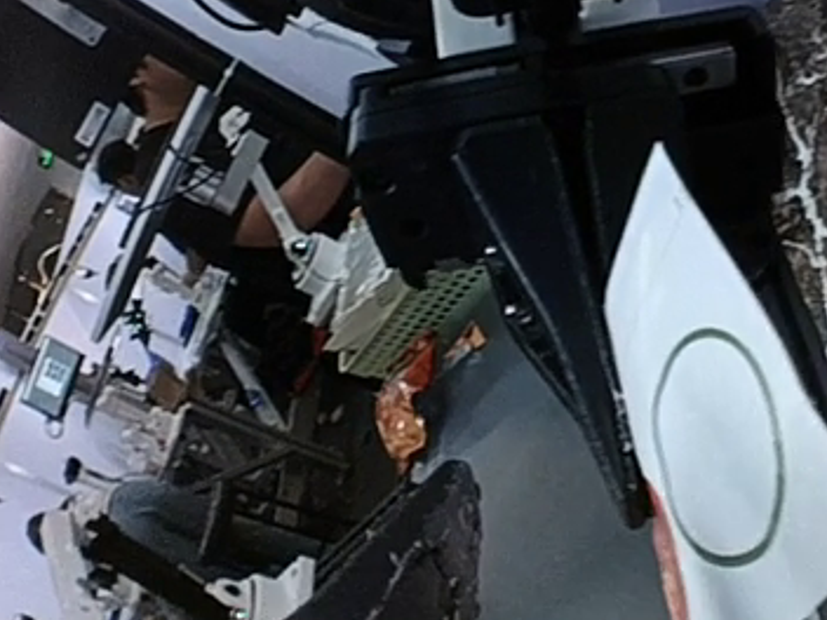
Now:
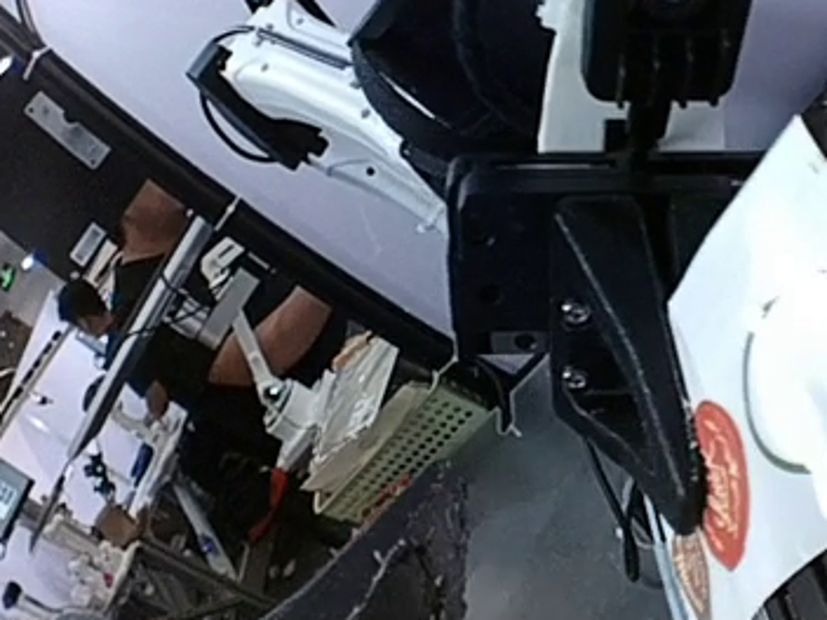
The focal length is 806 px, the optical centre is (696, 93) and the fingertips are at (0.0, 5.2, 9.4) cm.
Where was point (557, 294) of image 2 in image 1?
[480, 235]
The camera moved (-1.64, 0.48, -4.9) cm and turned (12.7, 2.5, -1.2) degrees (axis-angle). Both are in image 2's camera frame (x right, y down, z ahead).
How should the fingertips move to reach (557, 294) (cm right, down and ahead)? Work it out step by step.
In image 1: (480, 235)
Lens distortion: small
Corrected for the turn = (480, 235) rotated by (-12.7, -2.5, 1.2) degrees = (421, 428)
Shift in x = 421 - 557 = -136 px
Pixels from centre = 421 - 696 = -275 px
Depth = (focal length × move right - pixels from centre × move ahead) / shift = (806 × (-1.64) - (-275) × (-4.9)) / (-136) = (-1321.84 - 1347.5) / (-136) = -2669.34 / (-136) = 19.6 cm
Right of the camera ≈ -3.5 cm
Down from the camera ≈ 5.1 cm
Offset = (right, down, depth) - fingertips = (-3.5, 5.1, 19.6) - (0.0, 5.2, 9.4) = (-3.5, -0.1, 10.2) cm
Would the fingertips close on that exact spot? no
